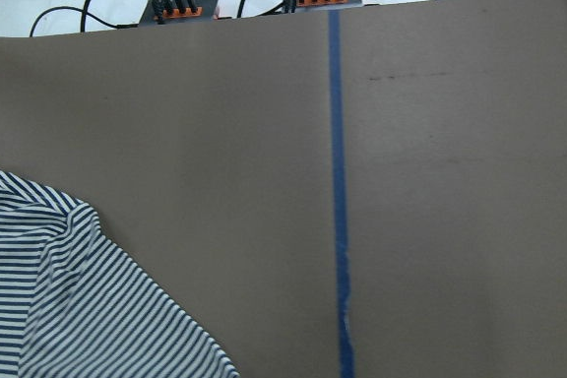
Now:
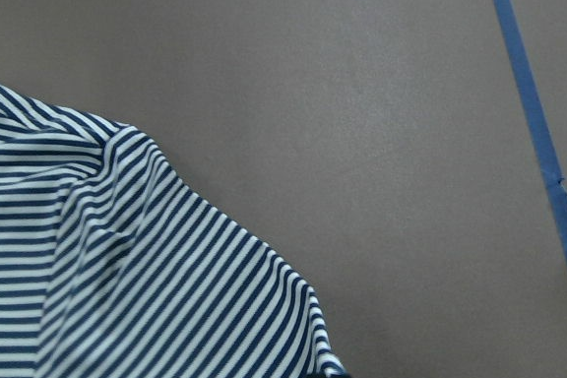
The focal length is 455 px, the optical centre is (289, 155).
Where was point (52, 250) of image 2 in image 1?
[35, 279]
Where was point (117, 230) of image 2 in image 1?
[71, 269]
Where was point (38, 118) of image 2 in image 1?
[33, 194]
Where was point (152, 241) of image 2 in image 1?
[90, 278]
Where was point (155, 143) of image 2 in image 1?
[97, 215]
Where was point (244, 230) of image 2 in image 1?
[142, 273]
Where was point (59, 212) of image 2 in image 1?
[39, 256]
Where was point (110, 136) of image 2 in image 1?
[71, 209]
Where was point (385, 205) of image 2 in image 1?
[231, 260]
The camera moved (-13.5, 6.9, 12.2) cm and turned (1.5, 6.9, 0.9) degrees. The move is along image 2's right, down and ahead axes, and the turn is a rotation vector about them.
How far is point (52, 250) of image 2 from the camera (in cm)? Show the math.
Same point in image 1: (35, 279)
Lens distortion: small
Without the rotation = (35, 279) rotated by (-1.5, -6.9, -0.9) degrees = (-43, 307)
Parallax in x = -43 - 52 = -95 px
Pixels from centre = -43 - 289 = -332 px
Depth = (focal length · move right - pixels from centre · move ahead) / parallax = (455 · (-13.5) - (-332) · 12.2) / (-95) = (-6142.5 - (-4050.4)) / (-95) = -2092.1 / (-95) = 22.0 cm
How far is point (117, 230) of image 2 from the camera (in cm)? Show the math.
Same point in image 1: (71, 269)
Lens distortion: small
Without the rotation = (71, 269) rotated by (-1.5, -6.9, -0.9) degrees = (-1, 294)
Parallax in x = -1 - 117 = -118 px
Pixels from centre = -1 - 289 = -290 px
Depth = (focal length · move right - pixels from centre · move ahead) / parallax = (455 · (-13.5) - (-290) · 12.2) / (-118) = (-6142.5 - (-3538)) / (-118) = -2604.5 / (-118) = 22.1 cm
